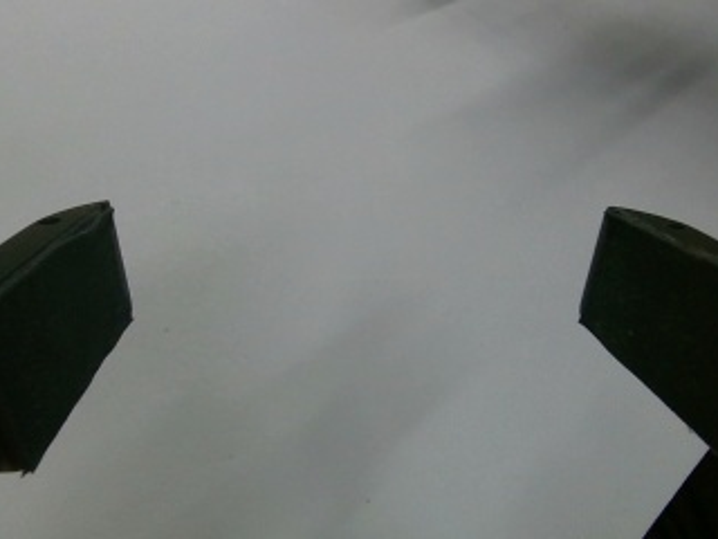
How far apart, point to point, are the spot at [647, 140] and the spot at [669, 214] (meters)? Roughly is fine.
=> about 0.06 m
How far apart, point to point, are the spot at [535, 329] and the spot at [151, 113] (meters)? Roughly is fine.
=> about 0.21 m
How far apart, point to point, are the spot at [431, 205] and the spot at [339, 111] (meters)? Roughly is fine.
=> about 0.08 m
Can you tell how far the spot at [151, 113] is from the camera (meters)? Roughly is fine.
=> about 0.25 m
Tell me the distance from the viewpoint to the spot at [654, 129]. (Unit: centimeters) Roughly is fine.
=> about 30 cm
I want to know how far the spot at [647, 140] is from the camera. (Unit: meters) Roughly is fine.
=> about 0.29 m
